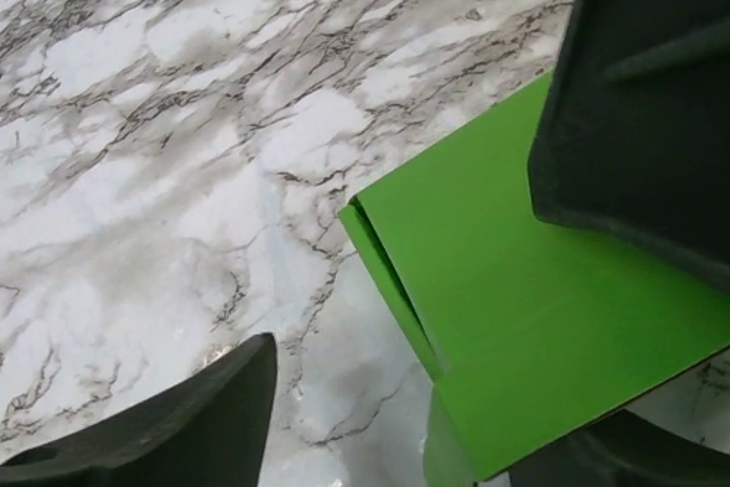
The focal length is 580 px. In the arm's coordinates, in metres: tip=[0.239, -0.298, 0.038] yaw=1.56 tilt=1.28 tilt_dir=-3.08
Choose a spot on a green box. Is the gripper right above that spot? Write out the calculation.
Green box: pixel (616, 330)
Where the gripper would land: (410, 372)
Offset right in the picture ≈ 0.054 m
Offset up in the picture ≈ -0.009 m, ignoring height (the point only appears above the landing spot because of the viewpoint)
Picture right, in the arm's axes = (cos(yaw), sin(yaw)) = (cos(1.56), sin(1.56)) = (0.011, 1.000)
Picture up, in the arm's axes = (-sin(yaw), cos(yaw)) = (-1.000, 0.011)
Move = offset right × picture right + offset up × picture up = 0.054 × (0.011, 1.000) + (-0.009) × (-1.000, 0.011) = (0.010, 0.054) m
Target = tip + move = (0.239, -0.298) + (0.010, 0.054) = (0.249, -0.244) m
Distance to move = √(0.010² + 0.054²) = 0.055 m
Lined up (within 0.02 m)? 0.055 ≥ 0.02, so no
